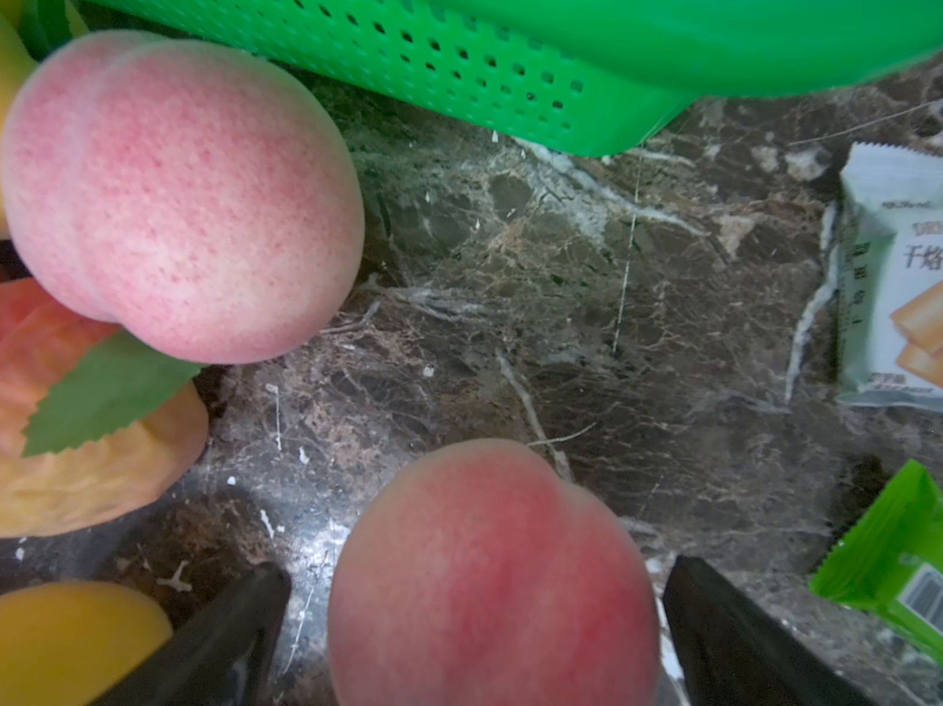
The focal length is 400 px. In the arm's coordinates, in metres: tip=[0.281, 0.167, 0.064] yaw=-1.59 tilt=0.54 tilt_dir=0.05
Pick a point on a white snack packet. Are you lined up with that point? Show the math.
White snack packet: pixel (923, 278)
Going straight down, the gripper lands at: (487, 508)
Offset right in the image: about 0.144 m
Offset up in the image: about 0.077 m
Image right, in the arm's axes = (cos(yaw), sin(yaw)) = (cos(-1.59), sin(-1.59)) = (-0.019, -1.000)
Image up, in the arm's axes = (-sin(yaw), cos(yaw)) = (1.000, -0.019)
Move = offset right * image right + offset up * image up = 0.144 * (-0.019, -1.000) + 0.077 * (1.000, -0.019) = (0.074, -0.145) m
New position = tip + move = (0.281, 0.167) + (0.074, -0.145) = (0.355, 0.022) m
Distance to move = sqrt(0.074^2 + (-0.145)^2) = 0.163 m
Lined up (within 0.02 m)? 0.163 >= 0.02, so no
